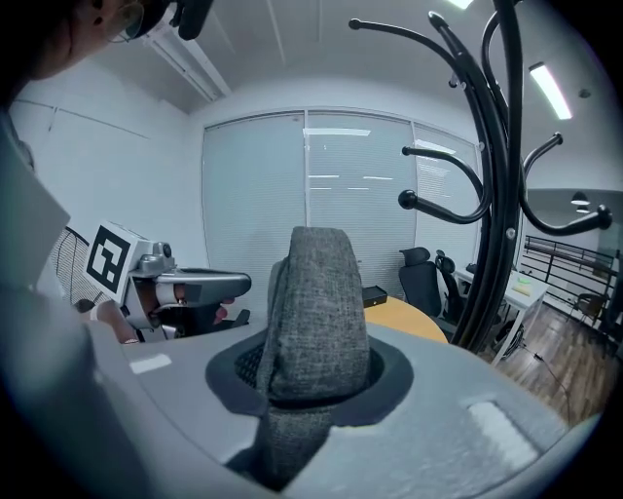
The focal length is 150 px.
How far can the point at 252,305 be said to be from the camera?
1437mm

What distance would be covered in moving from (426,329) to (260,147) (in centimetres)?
184.7

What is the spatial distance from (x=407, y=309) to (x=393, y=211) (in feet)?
2.79

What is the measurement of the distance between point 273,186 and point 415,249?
4.640 feet

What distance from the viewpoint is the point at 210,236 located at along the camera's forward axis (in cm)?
131.3

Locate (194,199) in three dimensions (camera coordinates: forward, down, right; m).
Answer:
(1.183, -0.438, -1.148)

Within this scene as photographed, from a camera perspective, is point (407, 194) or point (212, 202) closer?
point (407, 194)

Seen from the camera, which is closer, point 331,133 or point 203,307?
point 203,307

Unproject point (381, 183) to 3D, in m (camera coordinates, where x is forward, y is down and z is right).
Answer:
(1.205, -0.546, 0.630)

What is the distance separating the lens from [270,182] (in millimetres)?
1223

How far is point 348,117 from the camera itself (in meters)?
1.10

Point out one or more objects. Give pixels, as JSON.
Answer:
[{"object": "wide grey woven strap", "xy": [316, 313]}]

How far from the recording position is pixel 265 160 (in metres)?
1.19

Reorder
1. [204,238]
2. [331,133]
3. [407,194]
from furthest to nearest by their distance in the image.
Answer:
[204,238] > [331,133] > [407,194]

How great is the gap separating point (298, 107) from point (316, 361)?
165.9cm

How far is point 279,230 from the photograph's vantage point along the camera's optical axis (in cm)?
129.7

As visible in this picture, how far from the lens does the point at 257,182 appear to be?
122.4cm

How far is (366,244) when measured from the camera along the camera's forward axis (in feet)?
4.30
